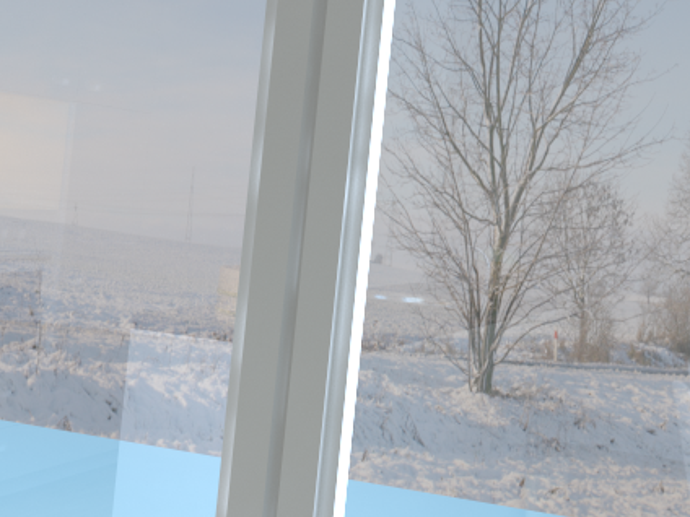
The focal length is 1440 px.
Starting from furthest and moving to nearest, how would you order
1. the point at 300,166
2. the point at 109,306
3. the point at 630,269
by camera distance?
the point at 109,306 > the point at 300,166 > the point at 630,269

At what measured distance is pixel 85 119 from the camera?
2.55 metres

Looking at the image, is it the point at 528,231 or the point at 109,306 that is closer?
the point at 528,231

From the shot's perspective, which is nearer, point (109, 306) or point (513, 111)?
point (513, 111)

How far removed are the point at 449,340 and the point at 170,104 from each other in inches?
25.2

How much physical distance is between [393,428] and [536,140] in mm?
522

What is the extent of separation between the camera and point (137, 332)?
2.52 m

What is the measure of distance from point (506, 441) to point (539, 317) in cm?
20

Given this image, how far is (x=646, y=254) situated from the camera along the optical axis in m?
2.20

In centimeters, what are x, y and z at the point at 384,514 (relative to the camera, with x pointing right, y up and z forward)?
(7, -42, 236)

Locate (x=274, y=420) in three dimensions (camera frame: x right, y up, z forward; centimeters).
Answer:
(-12, -27, 241)

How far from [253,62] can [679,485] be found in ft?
3.21

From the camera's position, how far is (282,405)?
2432mm

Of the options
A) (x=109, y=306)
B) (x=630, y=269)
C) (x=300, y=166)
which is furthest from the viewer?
(x=109, y=306)

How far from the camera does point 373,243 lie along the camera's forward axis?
7.75 ft

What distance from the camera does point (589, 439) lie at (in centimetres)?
224

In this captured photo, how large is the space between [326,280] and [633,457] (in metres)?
0.56

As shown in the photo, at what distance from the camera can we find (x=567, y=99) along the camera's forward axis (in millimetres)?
2244

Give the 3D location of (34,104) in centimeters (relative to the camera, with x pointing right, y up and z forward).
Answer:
(-55, 28, 259)

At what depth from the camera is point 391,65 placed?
2.35 meters

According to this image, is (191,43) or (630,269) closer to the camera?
(630,269)

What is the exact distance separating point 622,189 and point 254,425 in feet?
2.36

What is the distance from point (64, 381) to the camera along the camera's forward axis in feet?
8.45
